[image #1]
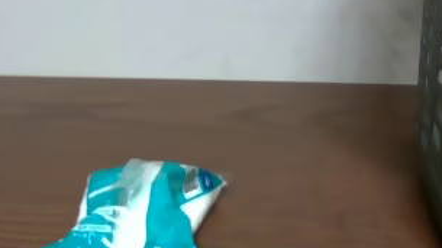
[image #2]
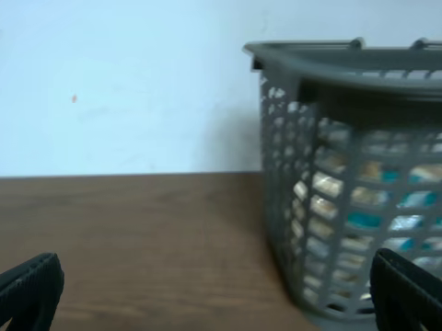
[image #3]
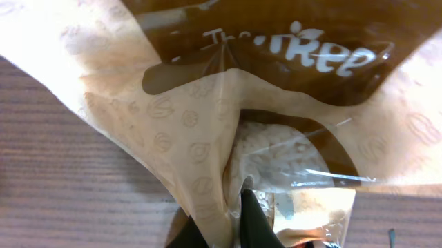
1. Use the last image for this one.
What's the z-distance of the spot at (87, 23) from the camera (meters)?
0.078 meters
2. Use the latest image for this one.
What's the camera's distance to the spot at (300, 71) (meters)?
0.092 meters
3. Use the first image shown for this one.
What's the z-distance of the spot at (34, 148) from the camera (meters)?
0.491 meters
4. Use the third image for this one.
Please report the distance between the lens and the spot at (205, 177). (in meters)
0.072 meters
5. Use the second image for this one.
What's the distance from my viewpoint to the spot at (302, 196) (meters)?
0.280 meters
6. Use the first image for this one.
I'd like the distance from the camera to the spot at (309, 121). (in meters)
0.528 meters
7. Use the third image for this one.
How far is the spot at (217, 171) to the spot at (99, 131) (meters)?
0.055 meters
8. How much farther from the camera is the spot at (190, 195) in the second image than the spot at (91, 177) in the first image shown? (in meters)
0.185 meters
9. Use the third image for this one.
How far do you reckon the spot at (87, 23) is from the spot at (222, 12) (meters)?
0.048 meters
